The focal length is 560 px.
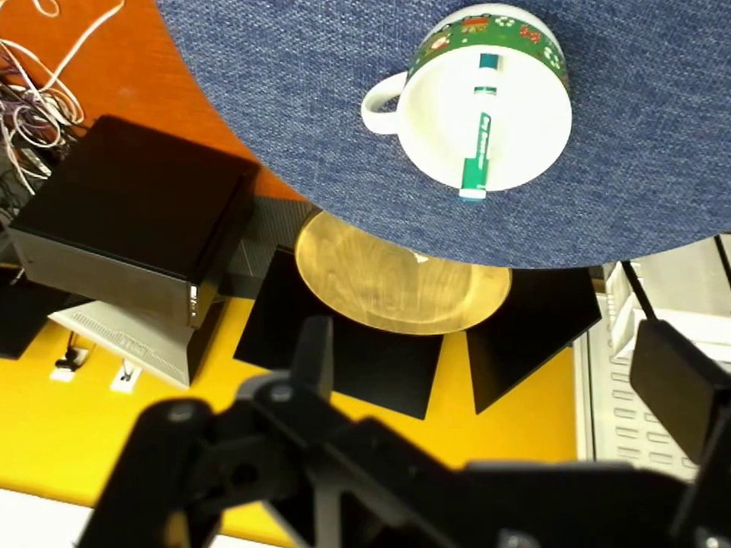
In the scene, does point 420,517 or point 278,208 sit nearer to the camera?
point 420,517

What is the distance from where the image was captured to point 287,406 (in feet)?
0.365

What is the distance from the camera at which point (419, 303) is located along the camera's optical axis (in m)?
1.033

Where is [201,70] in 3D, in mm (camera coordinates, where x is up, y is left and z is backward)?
(182, 146, -501)

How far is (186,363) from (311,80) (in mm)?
1297

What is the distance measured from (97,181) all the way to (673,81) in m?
1.324

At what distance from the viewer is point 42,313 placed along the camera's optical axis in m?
1.766

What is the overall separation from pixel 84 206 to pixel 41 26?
0.484 meters

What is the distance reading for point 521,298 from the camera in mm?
1450

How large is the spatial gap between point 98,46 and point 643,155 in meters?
1.382

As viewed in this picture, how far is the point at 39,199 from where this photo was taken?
1.327 metres

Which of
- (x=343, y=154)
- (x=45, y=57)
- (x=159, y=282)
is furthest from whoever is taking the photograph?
(x=45, y=57)

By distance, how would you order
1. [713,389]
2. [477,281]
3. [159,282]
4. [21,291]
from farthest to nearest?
1. [21,291]
2. [159,282]
3. [477,281]
4. [713,389]

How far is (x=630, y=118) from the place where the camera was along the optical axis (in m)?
0.461

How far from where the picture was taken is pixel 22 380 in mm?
1712

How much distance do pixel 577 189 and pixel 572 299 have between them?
2.509 ft

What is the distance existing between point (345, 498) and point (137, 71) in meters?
1.573

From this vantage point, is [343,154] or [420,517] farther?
[343,154]

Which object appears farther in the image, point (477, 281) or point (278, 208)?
point (278, 208)

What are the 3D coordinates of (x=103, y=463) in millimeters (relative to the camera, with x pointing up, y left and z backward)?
(-526, 726, -1566)

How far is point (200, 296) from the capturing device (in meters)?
1.347

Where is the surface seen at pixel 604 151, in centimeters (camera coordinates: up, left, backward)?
(10.9, -21.1, -49.1)

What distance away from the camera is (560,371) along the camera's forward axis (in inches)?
69.21
